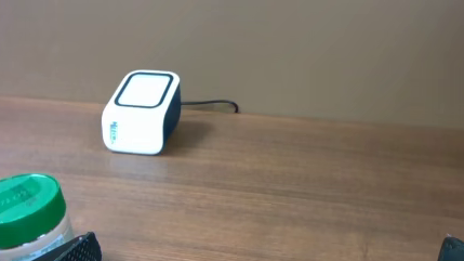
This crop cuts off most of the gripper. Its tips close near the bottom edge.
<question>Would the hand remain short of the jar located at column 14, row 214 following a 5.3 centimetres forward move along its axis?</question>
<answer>Yes.</answer>
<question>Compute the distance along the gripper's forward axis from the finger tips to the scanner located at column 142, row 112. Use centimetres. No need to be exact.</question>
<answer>37 centimetres.</answer>
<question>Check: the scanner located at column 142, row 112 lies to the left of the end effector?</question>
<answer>Yes.</answer>
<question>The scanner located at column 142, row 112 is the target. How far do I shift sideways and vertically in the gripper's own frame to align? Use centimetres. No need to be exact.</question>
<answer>18 centimetres left, then 11 centimetres down.</answer>
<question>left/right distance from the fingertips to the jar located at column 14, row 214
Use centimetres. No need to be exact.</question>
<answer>19 centimetres left.</answer>
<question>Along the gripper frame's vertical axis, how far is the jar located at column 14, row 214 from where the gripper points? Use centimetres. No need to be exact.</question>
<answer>9 centimetres down.</answer>
